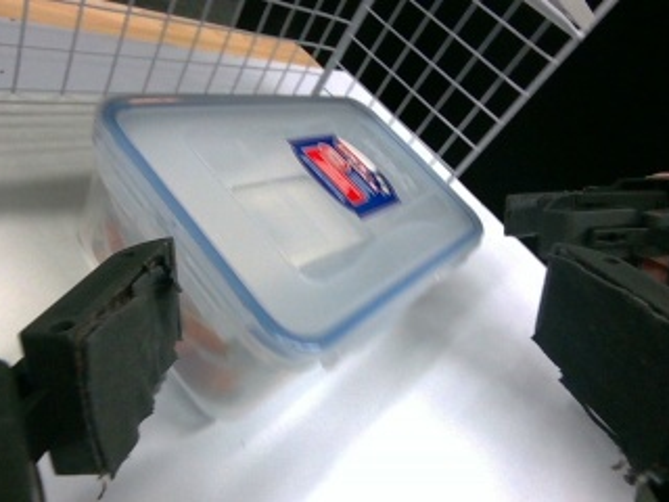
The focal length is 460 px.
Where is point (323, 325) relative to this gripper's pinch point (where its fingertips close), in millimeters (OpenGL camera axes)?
(-9, -17, -37)

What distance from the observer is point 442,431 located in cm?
26.0

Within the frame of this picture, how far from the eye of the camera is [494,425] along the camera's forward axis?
28.8cm

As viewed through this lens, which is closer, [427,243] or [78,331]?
[78,331]

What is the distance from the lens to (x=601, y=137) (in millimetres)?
836

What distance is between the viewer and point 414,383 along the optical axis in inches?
10.78

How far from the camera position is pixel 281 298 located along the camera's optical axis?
0.488 ft

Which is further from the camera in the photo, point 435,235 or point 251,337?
point 435,235

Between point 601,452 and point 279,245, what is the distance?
30.7cm

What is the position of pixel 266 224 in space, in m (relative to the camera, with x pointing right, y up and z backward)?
(-0.025, 0.010, -0.168)

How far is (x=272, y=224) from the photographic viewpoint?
17.0 cm

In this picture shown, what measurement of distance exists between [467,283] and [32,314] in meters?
0.321

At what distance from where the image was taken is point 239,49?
1.465 ft

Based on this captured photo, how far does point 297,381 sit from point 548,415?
20.4cm

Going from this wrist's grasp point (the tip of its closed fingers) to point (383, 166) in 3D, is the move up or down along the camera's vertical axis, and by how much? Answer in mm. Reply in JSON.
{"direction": "up", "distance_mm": 54}

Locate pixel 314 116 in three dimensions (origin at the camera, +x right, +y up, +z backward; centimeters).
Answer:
(-1.1, 7.3, -24.4)

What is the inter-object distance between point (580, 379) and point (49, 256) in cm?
19.3

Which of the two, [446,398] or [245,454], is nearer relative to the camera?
[245,454]

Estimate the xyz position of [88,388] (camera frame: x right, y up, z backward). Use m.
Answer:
(-0.036, -0.020, -0.064)

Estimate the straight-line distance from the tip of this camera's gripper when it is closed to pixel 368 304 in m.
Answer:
0.058

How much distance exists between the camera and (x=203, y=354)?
0.532 ft

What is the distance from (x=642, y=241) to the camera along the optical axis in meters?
0.215

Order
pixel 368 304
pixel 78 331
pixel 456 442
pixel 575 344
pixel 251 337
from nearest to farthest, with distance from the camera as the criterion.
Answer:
pixel 78 331 < pixel 575 344 < pixel 251 337 < pixel 368 304 < pixel 456 442

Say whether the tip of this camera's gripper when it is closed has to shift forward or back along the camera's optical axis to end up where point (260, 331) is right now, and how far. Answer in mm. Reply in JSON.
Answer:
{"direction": "forward", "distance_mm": 25}

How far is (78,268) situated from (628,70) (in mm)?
922

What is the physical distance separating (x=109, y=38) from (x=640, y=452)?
380 millimetres

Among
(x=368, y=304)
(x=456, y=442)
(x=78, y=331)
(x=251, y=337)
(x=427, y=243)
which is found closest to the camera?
(x=78, y=331)
